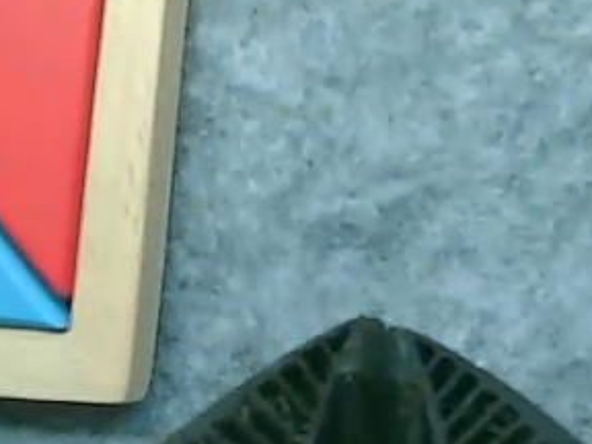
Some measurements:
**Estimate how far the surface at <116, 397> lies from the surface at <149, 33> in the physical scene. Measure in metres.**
about 0.053 meters

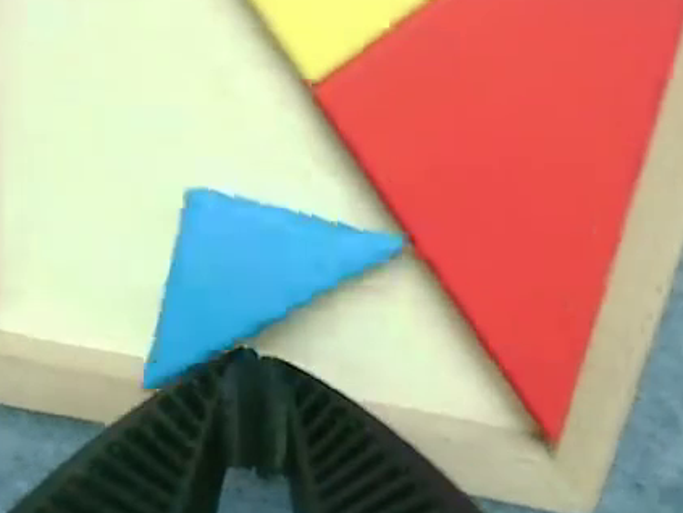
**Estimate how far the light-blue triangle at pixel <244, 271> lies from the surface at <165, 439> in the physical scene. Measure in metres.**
about 0.029 meters

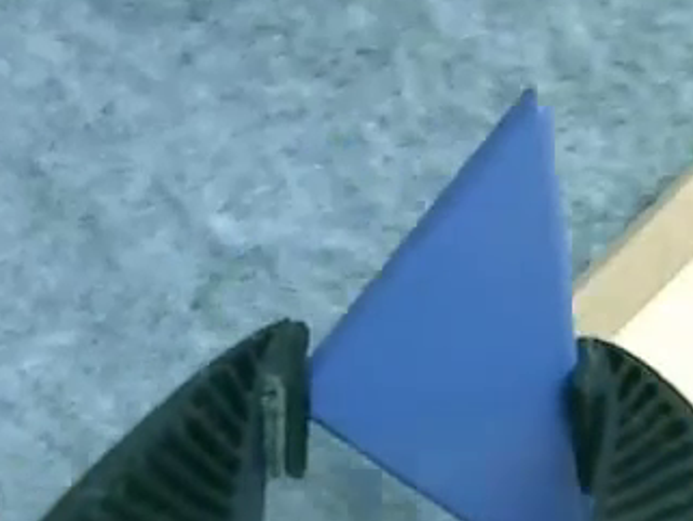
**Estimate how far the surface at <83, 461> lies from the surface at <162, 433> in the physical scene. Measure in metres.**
about 0.086 meters

